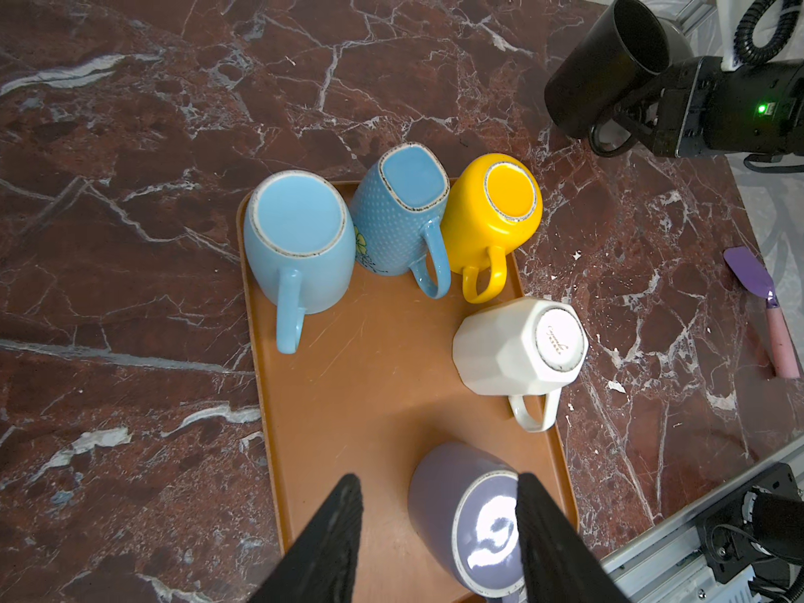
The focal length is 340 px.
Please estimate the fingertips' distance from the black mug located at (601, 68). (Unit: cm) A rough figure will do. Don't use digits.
thirty-nine centimetres
